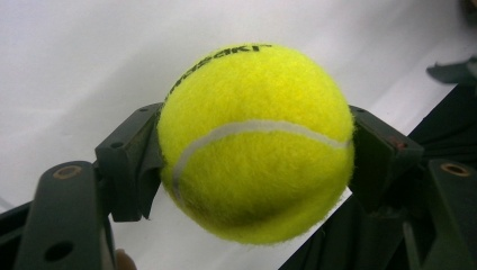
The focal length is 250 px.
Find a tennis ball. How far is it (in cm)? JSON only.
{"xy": [255, 123], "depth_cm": 5.5}
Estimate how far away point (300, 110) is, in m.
0.057
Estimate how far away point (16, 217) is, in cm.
6.3
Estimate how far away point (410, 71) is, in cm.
18.7
